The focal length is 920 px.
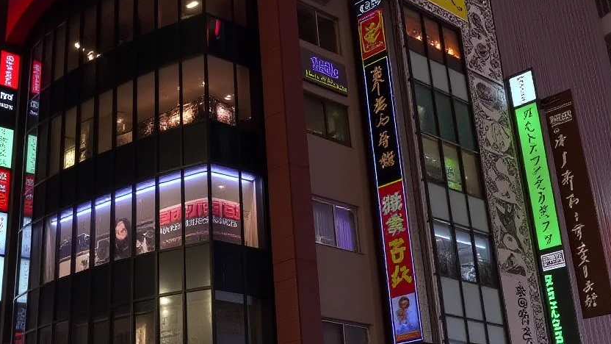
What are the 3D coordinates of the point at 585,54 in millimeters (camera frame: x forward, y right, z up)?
(43329, 13120, 5530)

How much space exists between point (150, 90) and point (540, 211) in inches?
587

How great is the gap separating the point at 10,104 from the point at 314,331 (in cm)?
1508

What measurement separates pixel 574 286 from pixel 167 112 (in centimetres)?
1562

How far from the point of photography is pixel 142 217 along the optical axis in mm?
27319

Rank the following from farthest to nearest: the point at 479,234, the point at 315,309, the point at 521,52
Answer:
the point at 521,52
the point at 479,234
the point at 315,309

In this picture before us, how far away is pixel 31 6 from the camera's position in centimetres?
3269

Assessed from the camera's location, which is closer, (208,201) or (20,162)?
(208,201)

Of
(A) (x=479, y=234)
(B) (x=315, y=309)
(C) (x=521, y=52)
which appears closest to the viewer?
(B) (x=315, y=309)

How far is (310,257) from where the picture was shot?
26226mm

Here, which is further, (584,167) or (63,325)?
(584,167)

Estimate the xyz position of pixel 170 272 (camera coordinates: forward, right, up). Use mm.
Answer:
(26033, -3805, -2824)

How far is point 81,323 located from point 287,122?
8.56 meters

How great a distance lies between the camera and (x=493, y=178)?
3324 cm

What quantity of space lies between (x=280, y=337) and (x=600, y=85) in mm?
24340

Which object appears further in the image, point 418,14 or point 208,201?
point 418,14

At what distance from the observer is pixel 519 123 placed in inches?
1400

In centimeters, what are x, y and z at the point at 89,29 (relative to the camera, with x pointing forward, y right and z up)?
(3163, -746, 491)

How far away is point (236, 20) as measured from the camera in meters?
29.6

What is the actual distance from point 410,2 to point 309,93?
6.67 meters

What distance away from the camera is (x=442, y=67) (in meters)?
33.7

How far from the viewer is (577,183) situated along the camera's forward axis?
1354 inches

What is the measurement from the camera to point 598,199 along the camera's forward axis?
123 feet
